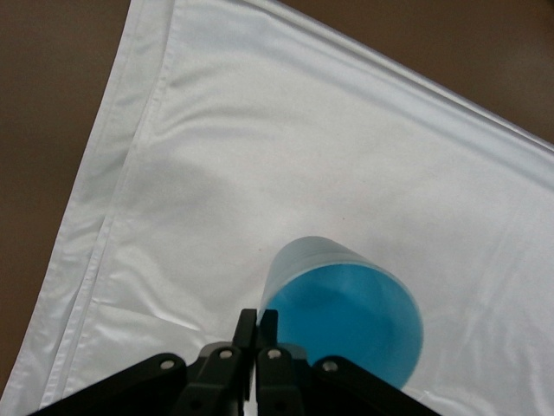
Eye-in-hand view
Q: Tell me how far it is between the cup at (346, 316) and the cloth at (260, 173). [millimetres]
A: 197
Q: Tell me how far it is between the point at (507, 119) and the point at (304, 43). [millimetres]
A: 246
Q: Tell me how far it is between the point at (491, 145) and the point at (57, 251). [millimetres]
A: 502
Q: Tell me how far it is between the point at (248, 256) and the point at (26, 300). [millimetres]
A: 259
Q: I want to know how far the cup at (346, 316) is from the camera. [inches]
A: 8.6
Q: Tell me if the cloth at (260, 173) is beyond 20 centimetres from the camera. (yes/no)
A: Yes.
